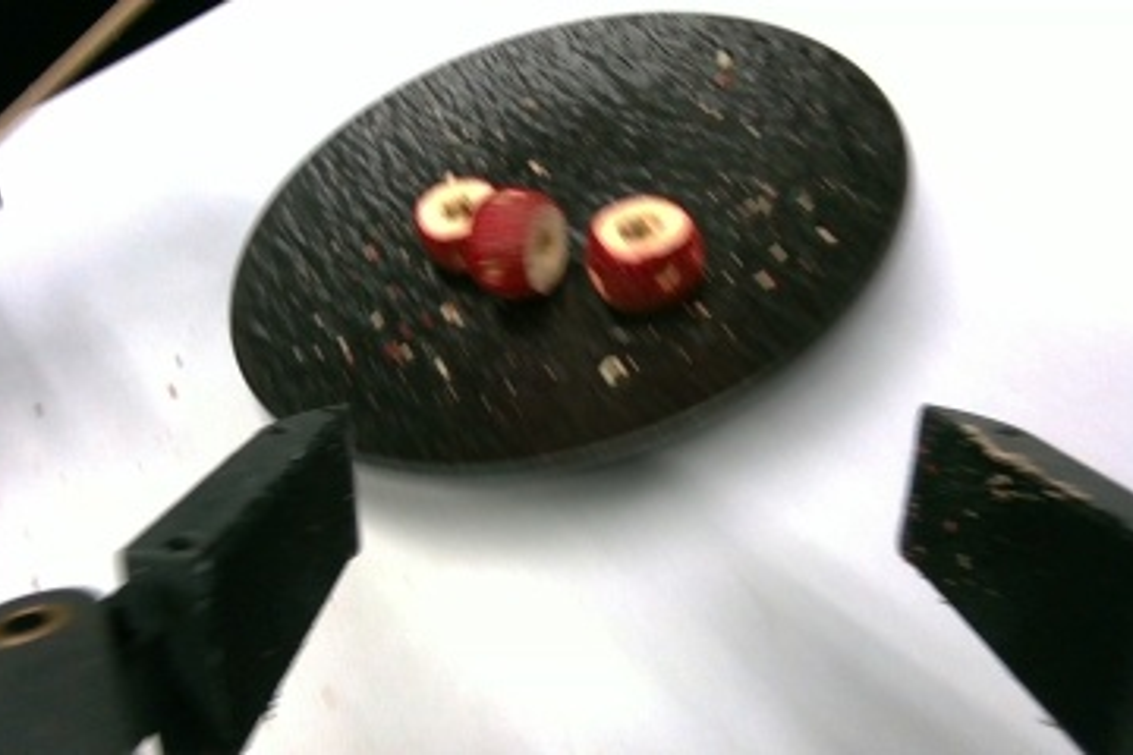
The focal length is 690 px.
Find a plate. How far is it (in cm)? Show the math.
Location: (785, 108)
Edge pixels: (235, 339), (897, 136)
Span in pixels = sqrt((897 - 235)**2 + (339 - 136)**2) = 692 px
Real span ~ 19.8 cm
Depth = focal length * real span / span in pixels = 690 * 19.8 / 692 = 19.7 cm
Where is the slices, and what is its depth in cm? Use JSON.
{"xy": [643, 250], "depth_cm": 17.1}
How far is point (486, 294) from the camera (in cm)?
20.8
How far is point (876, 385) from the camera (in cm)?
16.9
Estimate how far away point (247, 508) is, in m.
0.067
